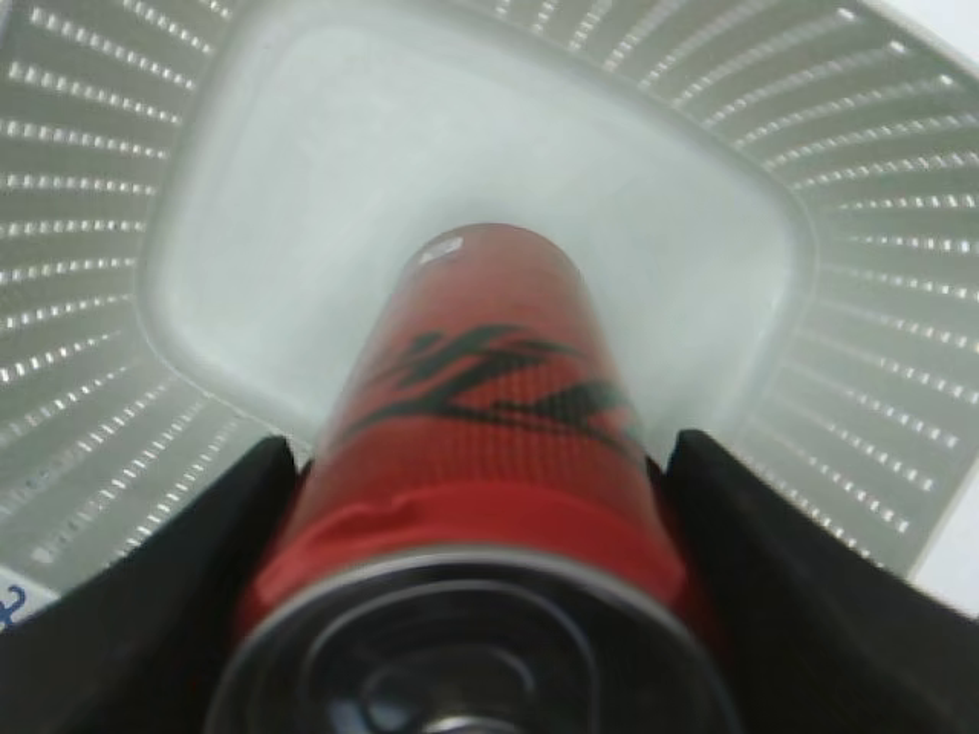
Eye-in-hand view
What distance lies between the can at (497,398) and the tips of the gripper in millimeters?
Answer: 37
